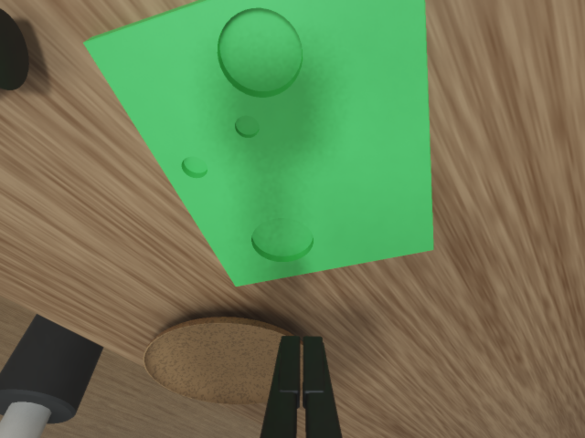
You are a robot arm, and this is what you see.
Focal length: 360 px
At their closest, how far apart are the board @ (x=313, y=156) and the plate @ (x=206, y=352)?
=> approximately 1.3 inches
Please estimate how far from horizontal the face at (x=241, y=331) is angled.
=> approximately 0 degrees
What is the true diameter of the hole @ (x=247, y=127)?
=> approximately 0.5 inches
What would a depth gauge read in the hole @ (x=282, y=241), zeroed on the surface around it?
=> approximately 0.2 inches
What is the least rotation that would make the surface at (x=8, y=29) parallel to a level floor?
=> approximately 90 degrees
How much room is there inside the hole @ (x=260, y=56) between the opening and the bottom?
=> approximately 0.3 inches
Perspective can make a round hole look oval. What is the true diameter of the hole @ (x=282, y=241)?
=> approximately 1.6 inches
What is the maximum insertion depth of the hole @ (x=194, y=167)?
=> approximately 0.2 inches
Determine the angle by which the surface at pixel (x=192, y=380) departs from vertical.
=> approximately 61 degrees
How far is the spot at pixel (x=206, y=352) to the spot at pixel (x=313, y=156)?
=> approximately 9.6 inches
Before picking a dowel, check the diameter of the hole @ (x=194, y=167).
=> approximately 0.6 inches
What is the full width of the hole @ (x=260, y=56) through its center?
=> approximately 1.5 inches
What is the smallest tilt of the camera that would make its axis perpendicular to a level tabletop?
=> approximately 41 degrees
